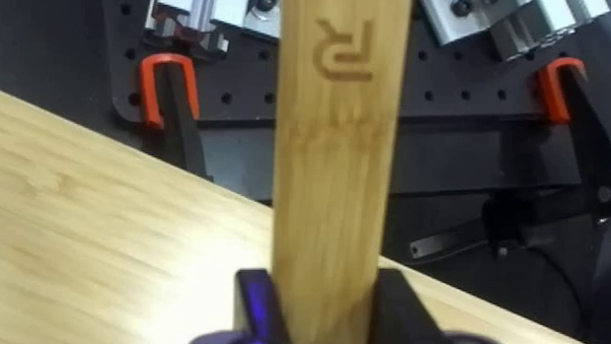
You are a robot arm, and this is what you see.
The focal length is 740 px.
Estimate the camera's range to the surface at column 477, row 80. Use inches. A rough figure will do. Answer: 19 in
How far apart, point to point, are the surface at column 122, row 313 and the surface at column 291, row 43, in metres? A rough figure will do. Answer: 0.17 m
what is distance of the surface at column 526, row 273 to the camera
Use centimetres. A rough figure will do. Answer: 142 cm
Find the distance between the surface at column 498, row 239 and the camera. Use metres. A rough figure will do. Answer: 0.56 m
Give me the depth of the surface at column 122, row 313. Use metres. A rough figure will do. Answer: 0.28 m
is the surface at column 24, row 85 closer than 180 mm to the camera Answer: no
